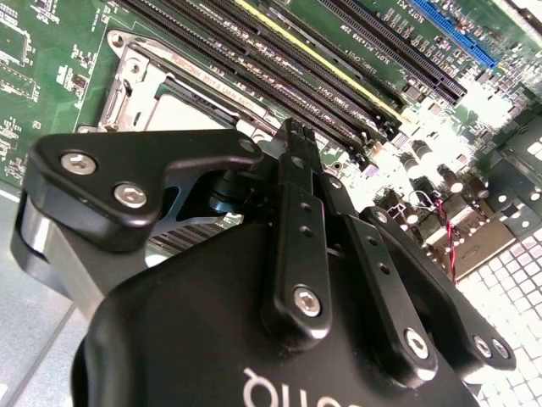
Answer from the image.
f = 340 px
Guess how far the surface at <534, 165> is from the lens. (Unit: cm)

approximately 16.0 cm

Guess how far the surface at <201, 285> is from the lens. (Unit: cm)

approximately 6.8 cm

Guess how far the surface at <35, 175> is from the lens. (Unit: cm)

approximately 7.0 cm

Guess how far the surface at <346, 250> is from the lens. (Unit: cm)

approximately 9.9 cm

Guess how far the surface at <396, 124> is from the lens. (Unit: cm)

approximately 16.3 cm

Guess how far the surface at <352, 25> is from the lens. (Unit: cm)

approximately 14.7 cm

